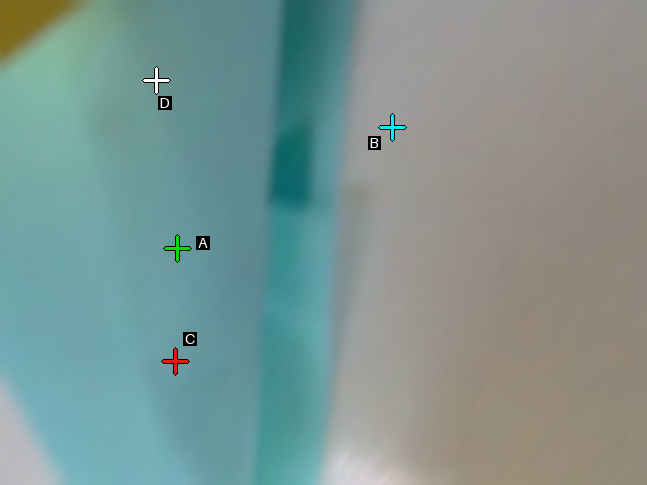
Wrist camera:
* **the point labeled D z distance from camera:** 0.117 meters.
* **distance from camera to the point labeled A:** 0.120 meters.
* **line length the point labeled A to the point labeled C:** 0.018 meters.
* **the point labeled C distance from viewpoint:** 0.123 meters.
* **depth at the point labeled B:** 0.104 meters.
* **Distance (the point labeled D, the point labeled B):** 0.037 meters.
